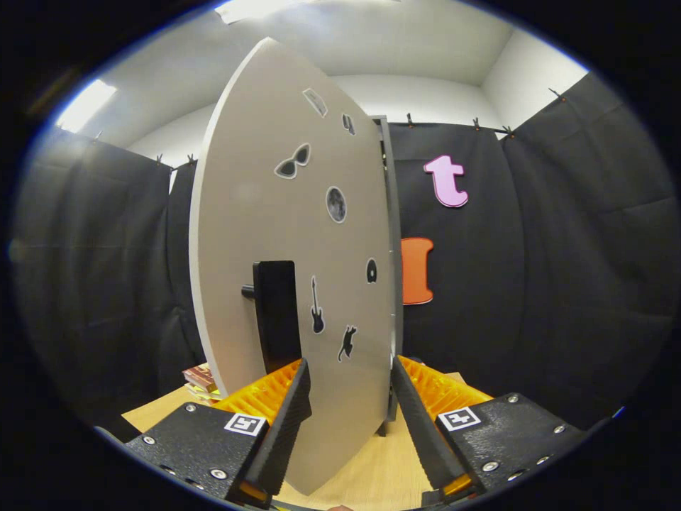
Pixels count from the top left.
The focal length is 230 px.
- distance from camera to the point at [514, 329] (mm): 817
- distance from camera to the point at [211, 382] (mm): 560
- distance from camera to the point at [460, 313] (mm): 873
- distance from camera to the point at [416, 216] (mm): 901
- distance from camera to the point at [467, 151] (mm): 860
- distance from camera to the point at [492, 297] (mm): 846
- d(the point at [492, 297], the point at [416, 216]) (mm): 534
